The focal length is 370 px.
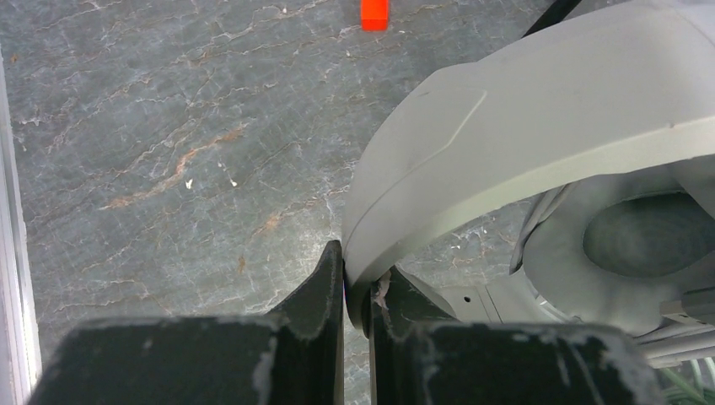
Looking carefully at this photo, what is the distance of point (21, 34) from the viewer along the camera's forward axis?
0.382 metres

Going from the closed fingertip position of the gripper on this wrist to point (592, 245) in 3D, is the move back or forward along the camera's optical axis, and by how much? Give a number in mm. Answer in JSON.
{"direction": "forward", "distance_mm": 22}

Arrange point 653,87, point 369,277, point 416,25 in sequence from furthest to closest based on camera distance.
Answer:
point 416,25 → point 369,277 → point 653,87

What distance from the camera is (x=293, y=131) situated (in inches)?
14.85

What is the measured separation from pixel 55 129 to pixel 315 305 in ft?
1.462

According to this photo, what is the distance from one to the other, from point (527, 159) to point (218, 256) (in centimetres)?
36.1

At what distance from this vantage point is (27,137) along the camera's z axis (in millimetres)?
384

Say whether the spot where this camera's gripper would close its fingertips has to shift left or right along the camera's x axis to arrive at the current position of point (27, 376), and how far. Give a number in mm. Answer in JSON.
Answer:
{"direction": "left", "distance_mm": 27}

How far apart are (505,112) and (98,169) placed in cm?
43.1

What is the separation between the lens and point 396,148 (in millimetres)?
111

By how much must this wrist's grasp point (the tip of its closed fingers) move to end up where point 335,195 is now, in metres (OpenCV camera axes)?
(-0.026, -0.027, 0.228)

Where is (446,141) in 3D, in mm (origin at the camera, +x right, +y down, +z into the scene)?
(22, -16, 96)

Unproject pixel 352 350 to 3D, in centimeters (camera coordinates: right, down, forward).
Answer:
(-1.1, 15.4, 38.0)

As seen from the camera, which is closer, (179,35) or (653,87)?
(653,87)

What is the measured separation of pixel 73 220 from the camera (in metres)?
0.385

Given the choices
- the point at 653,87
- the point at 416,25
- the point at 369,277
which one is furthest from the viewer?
the point at 416,25

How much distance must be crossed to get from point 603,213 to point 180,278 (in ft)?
1.247

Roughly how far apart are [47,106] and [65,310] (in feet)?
0.714

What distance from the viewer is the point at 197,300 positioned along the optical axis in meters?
0.383

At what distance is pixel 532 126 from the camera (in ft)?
0.276

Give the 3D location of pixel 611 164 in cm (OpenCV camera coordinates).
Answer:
(5.3, -0.8, 7.7)

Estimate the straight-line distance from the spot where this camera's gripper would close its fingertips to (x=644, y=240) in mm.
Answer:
130

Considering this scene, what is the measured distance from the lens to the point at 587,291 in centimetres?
17.2

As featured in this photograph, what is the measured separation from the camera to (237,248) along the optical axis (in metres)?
0.381

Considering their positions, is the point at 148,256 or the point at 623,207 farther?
the point at 148,256

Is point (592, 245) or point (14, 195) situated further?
point (14, 195)

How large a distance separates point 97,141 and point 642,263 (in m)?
0.473
